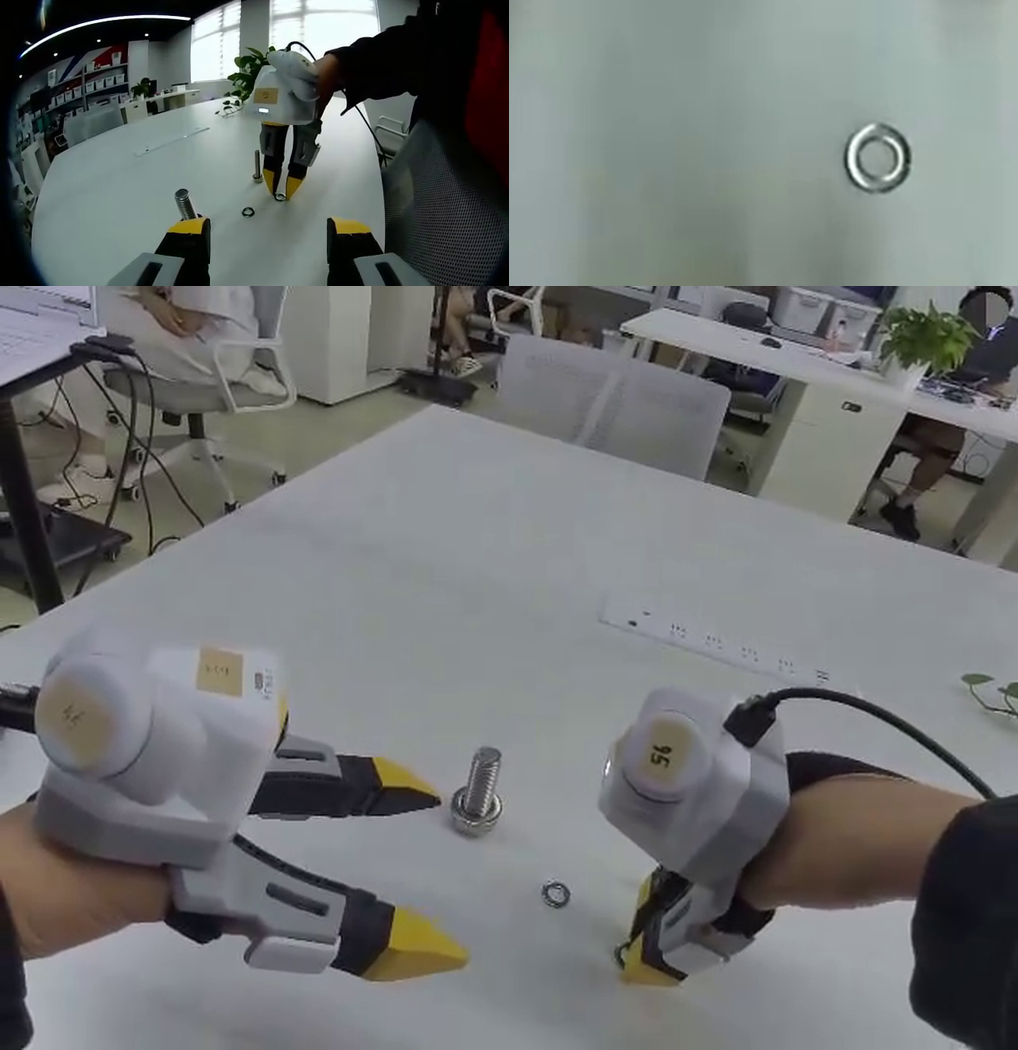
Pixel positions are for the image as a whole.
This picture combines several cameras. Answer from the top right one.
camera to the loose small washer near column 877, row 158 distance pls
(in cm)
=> 13.1
